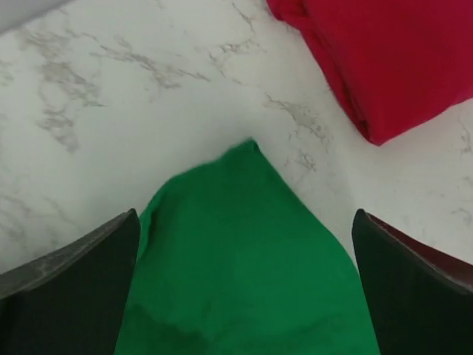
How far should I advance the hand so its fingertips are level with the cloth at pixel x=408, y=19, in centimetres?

22.6cm

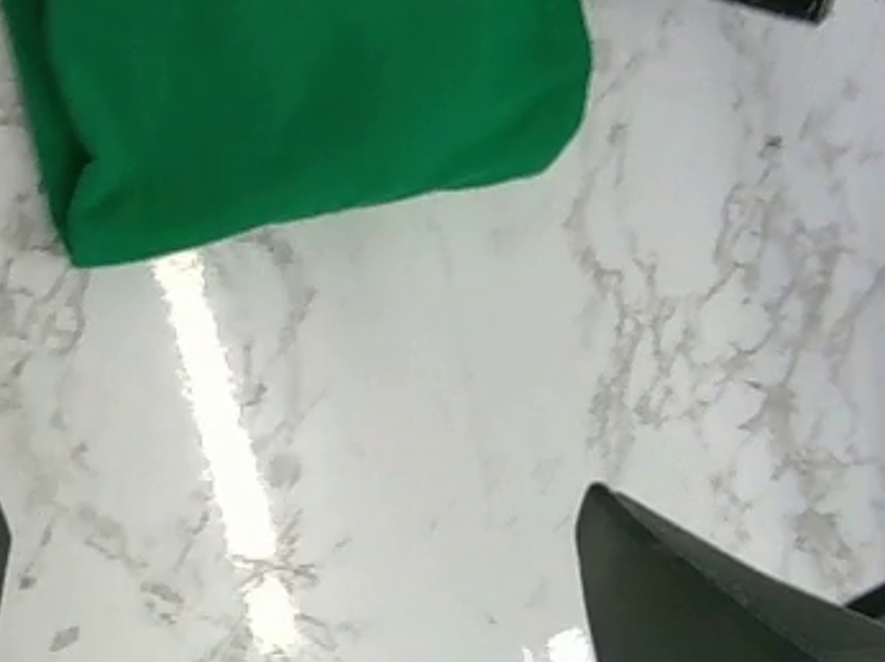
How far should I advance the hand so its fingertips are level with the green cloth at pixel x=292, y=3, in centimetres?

19.4cm

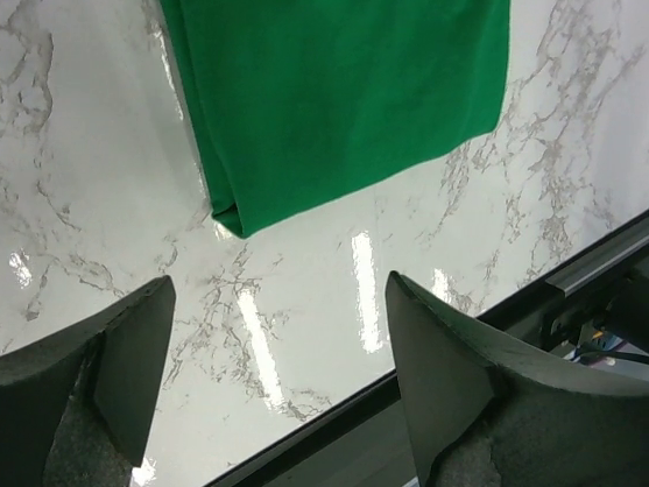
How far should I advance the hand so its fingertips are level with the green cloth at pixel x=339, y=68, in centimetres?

8.4cm

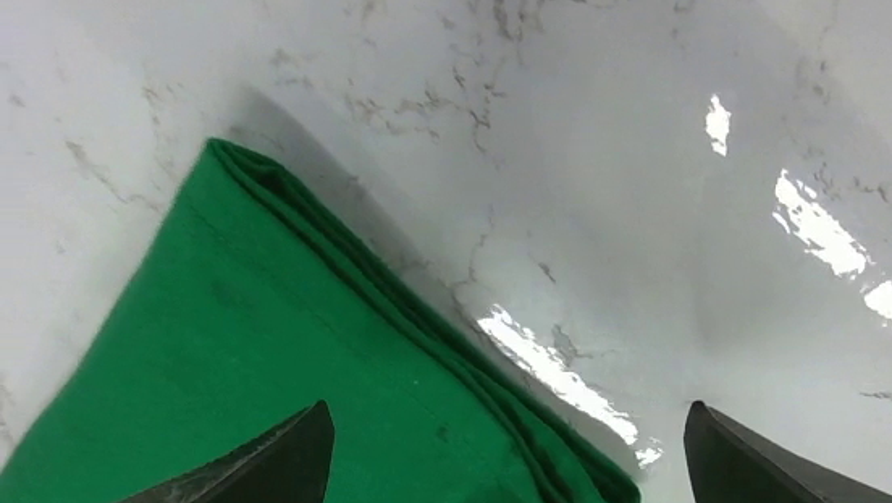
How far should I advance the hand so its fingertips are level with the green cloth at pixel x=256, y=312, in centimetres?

3.9cm

